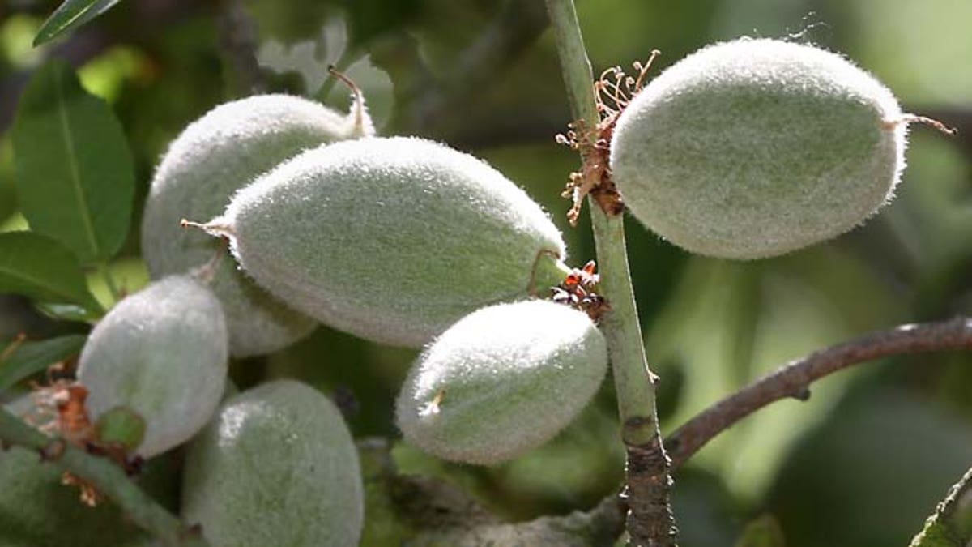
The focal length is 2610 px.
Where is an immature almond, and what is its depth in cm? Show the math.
Pixel: (390, 237)
Edges: (204, 225), (563, 248)
Size in pixels = sqrt((563 - 204)^2 + (248 - 225)^2) = 360 px
Actual size: about 3.4 cm
Depth = focal length * actual size / size in pixels = 2610 * 3.4 / 360 = 24.6 cm
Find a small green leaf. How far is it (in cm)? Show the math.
Pixel: (72, 165)
Edges: (44, 64), (99, 261)
Size in pixels = sqrt((99 - 44)^2 + (261 - 64)^2) = 205 px
Actual size: about 2.3 cm
Depth = focal length * actual size / size in pixels = 2610 * 2.3 / 205 = 29.3 cm
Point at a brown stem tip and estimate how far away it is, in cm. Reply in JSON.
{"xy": [920, 121], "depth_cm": 24.8}
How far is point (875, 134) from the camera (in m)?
0.234
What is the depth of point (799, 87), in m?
0.233
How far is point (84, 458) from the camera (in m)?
0.250
